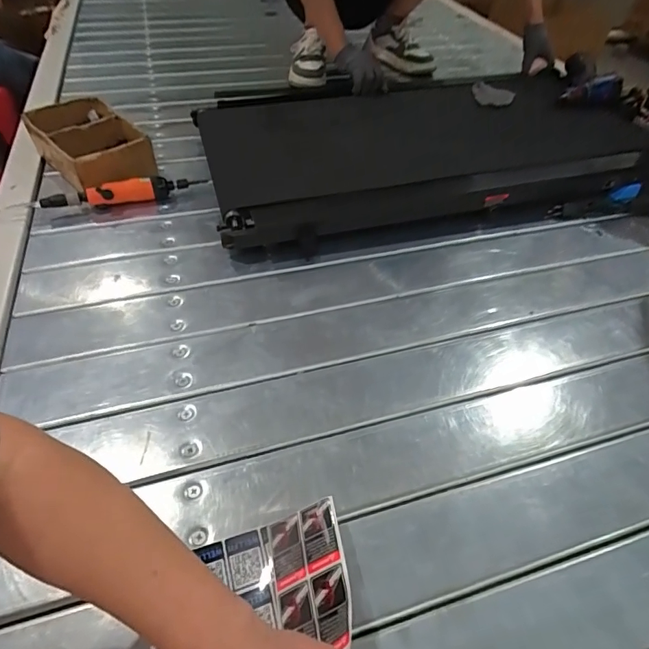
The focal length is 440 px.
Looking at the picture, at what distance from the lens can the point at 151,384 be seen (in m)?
0.58

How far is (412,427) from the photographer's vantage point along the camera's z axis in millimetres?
554

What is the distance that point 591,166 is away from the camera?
34.90 inches

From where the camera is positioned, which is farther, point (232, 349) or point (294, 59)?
point (294, 59)

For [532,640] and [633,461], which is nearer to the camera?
[532,640]

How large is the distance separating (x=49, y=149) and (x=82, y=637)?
2.973 feet

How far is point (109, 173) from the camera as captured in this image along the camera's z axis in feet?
2.71

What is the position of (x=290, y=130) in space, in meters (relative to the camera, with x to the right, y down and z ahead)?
(-0.085, -0.488, 1.099)

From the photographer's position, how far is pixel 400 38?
1.44 metres

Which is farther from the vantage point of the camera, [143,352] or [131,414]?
[143,352]

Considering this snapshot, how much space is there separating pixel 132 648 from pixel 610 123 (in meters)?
1.38

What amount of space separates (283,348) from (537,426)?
1.160ft

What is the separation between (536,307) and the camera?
70.9 centimetres

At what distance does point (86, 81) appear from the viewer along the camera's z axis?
1.28 m

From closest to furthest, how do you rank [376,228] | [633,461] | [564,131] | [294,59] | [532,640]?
[532,640] → [633,461] → [376,228] → [564,131] → [294,59]

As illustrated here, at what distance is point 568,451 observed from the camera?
544 mm

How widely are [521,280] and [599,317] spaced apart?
0.13 meters

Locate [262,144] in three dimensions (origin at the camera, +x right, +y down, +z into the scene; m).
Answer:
(-0.154, -0.447, 1.086)

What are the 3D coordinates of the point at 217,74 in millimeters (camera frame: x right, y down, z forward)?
(-337, -785, 1373)

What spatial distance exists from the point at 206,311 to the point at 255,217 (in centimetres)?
20.3

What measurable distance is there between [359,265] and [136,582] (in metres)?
0.60

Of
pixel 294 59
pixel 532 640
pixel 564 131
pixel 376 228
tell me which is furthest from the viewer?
pixel 294 59

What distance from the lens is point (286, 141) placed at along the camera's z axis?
1116 millimetres
